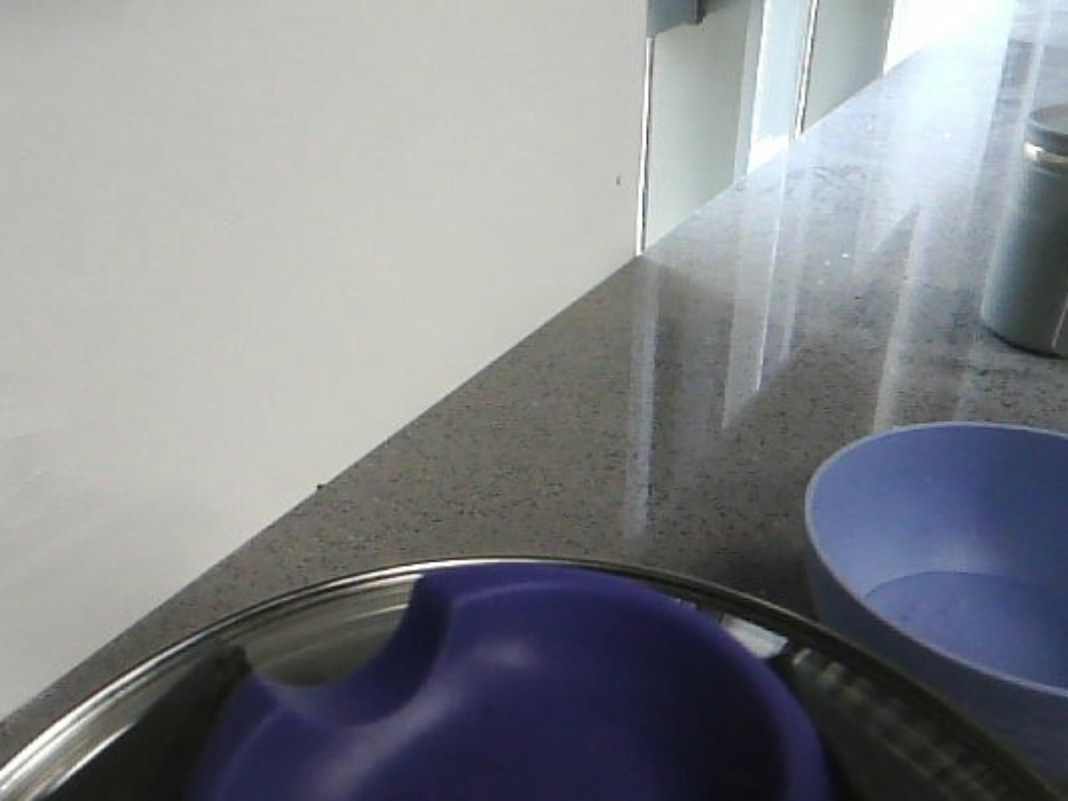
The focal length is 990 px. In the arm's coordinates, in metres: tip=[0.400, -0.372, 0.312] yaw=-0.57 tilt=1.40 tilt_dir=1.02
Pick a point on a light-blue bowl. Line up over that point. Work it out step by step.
Light-blue bowl: pixel (976, 547)
Where the gripper would land: (499, 722)
Error right in the image ~ 0.186 m
Error up in the image ~ 0.244 m
Image right, in the arm's axes = (cos(yaw), sin(yaw)) = (cos(-0.57), sin(-0.57)) = (0.842, -0.540)
Image up, in the arm's axes = (-sin(yaw), cos(yaw)) = (0.540, 0.842)
Move = error right * image right + error up * image up = 0.186 * (0.842, -0.540) + 0.244 * (0.540, 0.842) = (0.288, 0.105) m
New position = tip + move = (0.400, -0.372) + (0.288, 0.105) = (0.688, -0.267) m
Distance to move = sqrt(0.288**2 + 0.105**2) = 0.307 m
Lined up before the move (within 0.02 m)? 0.307 >= 0.02, so no
